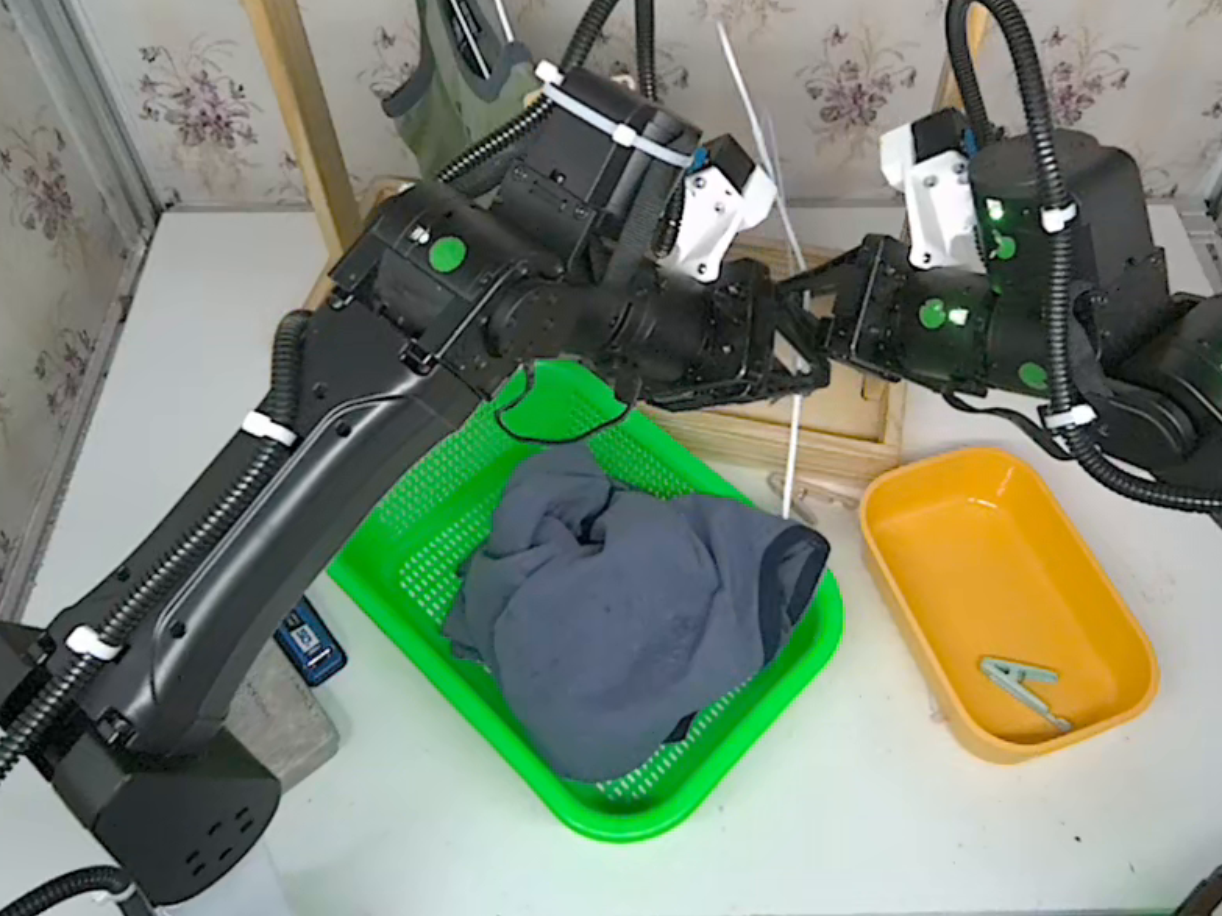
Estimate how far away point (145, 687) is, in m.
0.41
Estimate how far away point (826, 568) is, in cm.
85.2
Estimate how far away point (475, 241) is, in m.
0.47
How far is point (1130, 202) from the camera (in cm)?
48.3
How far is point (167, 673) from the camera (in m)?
0.41
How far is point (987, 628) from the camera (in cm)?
95.1
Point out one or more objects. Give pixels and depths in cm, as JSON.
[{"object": "mint green clothespin", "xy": [1015, 676], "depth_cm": 88.5}]
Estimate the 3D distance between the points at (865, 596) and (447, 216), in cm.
61.5
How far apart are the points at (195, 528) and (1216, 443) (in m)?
0.39
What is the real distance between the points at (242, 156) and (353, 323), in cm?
84.8
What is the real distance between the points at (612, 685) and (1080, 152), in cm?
50.9
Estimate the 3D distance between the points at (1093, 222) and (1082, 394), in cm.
7.4
